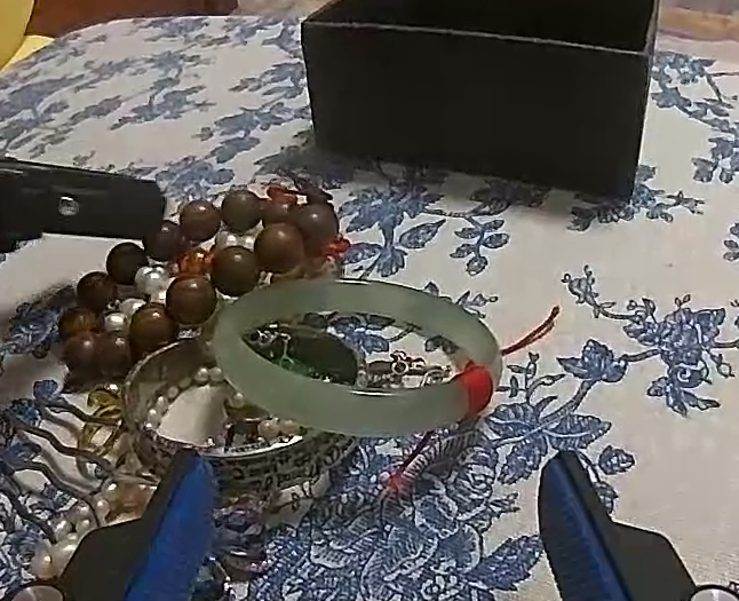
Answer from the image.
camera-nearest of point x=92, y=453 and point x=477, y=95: Point x=92, y=453.
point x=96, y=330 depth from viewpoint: 197 mm.
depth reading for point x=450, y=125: 255 mm.
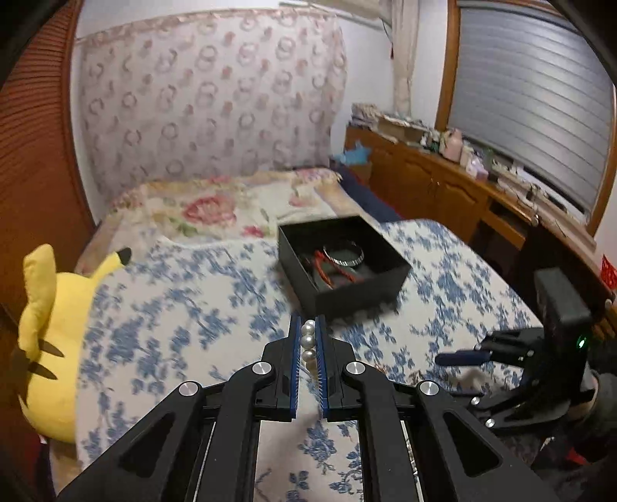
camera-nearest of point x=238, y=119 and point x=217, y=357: Point x=217, y=357.
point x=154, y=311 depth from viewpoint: 248 mm.
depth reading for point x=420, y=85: 1514 mm.
